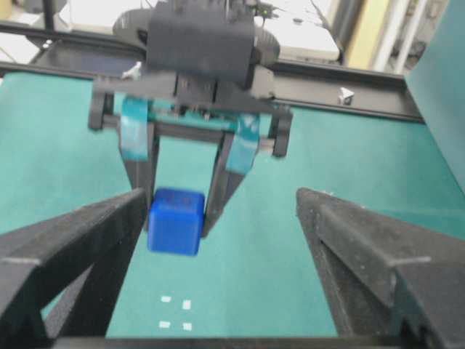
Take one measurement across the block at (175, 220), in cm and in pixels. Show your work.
Physical size ~ 3.8 cm
Edges: (172, 253), (179, 189)
Size in pixels = sqrt((179 - 172)**2 + (253 - 189)**2) = 64 px
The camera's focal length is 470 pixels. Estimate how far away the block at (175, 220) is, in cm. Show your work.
Distance = focal length * physical size / size in pixels = 470 * 3.8 / 64 = 27.9 cm
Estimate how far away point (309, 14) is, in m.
1.197
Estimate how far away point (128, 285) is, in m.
0.445
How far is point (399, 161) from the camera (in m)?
0.682
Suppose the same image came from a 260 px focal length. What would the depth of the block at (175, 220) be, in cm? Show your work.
Distance = focal length * physical size / size in pixels = 260 * 3.8 / 64 = 15.4 cm
